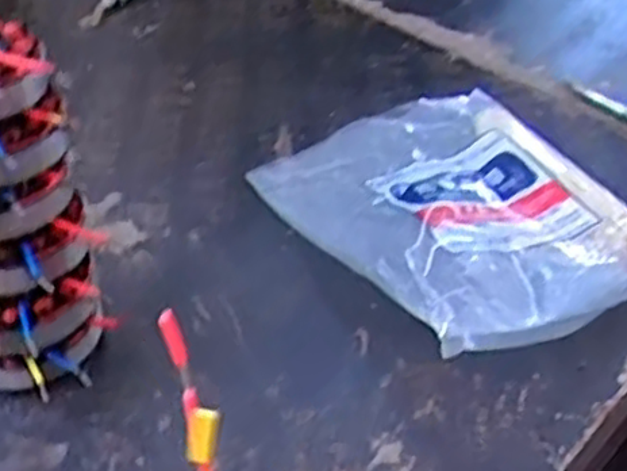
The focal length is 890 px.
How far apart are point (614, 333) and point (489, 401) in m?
0.10

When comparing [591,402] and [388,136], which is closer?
[591,402]

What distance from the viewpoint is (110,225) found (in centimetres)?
62.2

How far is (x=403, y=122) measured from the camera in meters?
0.67

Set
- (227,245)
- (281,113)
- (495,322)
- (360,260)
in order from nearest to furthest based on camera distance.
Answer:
(495,322), (360,260), (227,245), (281,113)

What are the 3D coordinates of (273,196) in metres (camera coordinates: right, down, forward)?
(-0.028, -0.027, 0.623)

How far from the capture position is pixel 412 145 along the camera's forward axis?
2.146ft

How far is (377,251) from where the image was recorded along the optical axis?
0.54 meters

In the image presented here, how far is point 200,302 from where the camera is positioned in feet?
1.86

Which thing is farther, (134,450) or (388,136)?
(388,136)

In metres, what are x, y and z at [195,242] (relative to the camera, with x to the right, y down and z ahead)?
(-0.081, 0.005, 0.606)

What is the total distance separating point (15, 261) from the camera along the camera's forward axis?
46.7cm

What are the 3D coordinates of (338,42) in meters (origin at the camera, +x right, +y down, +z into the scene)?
(0.022, -0.170, 0.781)

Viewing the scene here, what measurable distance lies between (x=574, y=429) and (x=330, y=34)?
0.43 m

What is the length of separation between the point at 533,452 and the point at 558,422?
24mm

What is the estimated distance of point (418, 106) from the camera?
67.6 cm

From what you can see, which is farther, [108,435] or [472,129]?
[472,129]

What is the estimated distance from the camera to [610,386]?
507mm

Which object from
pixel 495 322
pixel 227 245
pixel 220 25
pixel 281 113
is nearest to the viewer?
pixel 495 322

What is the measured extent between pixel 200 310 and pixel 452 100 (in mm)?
265

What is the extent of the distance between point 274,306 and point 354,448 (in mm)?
118

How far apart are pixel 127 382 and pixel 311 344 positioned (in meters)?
0.11

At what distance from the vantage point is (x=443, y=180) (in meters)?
0.62
